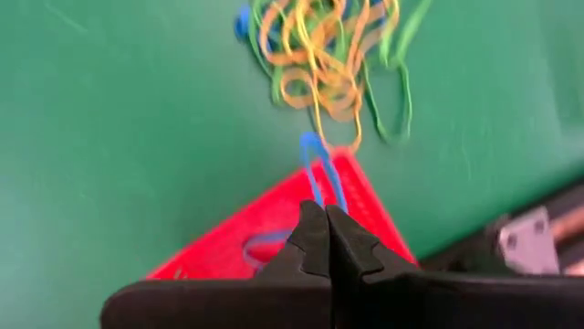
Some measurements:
the spot at pixel <468, 14> depth beyond the spot at pixel <141, 86> (cm) = 4.1
